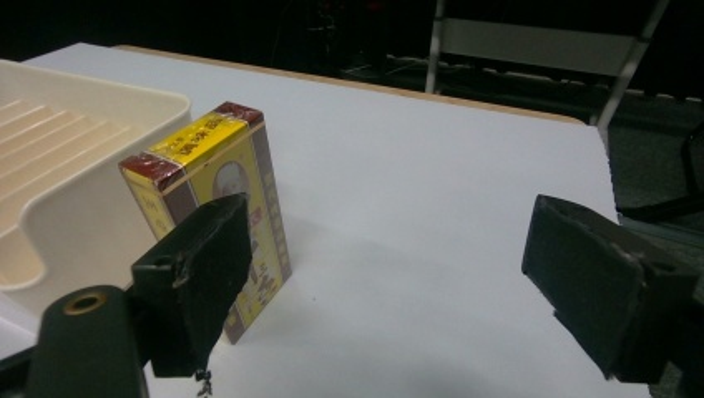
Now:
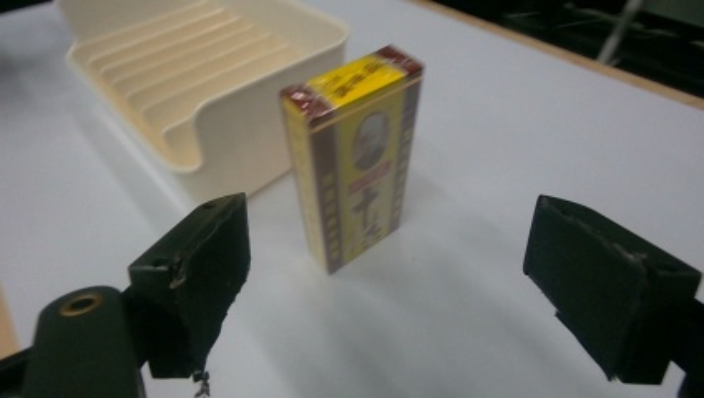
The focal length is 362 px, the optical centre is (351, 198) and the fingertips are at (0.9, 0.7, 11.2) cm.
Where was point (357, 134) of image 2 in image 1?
[215, 187]
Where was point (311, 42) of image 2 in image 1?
[154, 118]
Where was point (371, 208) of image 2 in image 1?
[255, 260]
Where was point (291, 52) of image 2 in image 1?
[133, 132]
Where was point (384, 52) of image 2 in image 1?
[222, 109]
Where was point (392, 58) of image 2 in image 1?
[231, 112]
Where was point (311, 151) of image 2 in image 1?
[168, 214]
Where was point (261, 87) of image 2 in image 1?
[102, 170]
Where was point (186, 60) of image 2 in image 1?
[2, 165]
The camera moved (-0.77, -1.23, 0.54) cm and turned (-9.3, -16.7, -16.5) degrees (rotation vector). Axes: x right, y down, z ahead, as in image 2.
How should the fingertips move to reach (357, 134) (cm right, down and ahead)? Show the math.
In image 1: (215, 187)
Lens distortion: small
With the camera's turn undone = (215, 187) rotated by (9.3, 16.7, 16.5) degrees = (340, 108)
Parallax in y = 108 − 134 = -26 px
Pixels from centre = 108 − 198 = -90 px
Depth = (focal length × move down − pixels from centre × move ahead) / parallax = (362 × (-1.23) − (-90) × 0.54) / (-26) = (-445.26 − (-48.6)) / (-26) = -396.66 / (-26) = 15.3 cm
Right of the camera = (x − centre x) × depth / focal length = (357 − 351) × 15.3 / 362 = 0.3 cm
Down from the camera = (y − centre y) × depth / focal length = (134 − 198) × 15.3 / 362 = -2.7 cm
From the fingertips = (right, down, depth) − fingertips = (0.3, -2.7, 15.3) − (0.9, 0.7, 11.2) = (-0.6, -3.4, 4.1) cm
If I closed now, would that point be between the fingertips? no
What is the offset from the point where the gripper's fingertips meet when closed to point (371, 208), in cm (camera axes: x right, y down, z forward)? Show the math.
In image 1: (255, 260)
Lens distortion: small
With the camera's turn undone = (255, 260) rotated by (9.3, 16.7, 16.5) degrees = (357, 186)
Parallax in y = 186 − 208 = -22 px
Pixels from centre = 186 − 198 = -12 px
Depth = (focal length × move down − pixels from centre × move ahead) / parallax = (362 × (-1.23) − (-12) × 0.54) / (-22) = (-445.26 − (-6.48)) / (-22) = -438.78 / (-22) = 19.9 cm
Right of the camera = (x − centre x) × depth / focal length = (371 − 351) × 19.9 / 362 = 1.1 cm
Down from the camera = (y − centre y) × depth / focal length = (208 − 198) × 19.9 / 362 = 0.5 cm
From the fingertips = (right, down, depth) − fingertips = (1.1, 0.5, 19.9) − (0.9, 0.7, 11.2) = (0.2, -0.2, 8.7) cm
If I closed now, would that point be between the fingertips? no
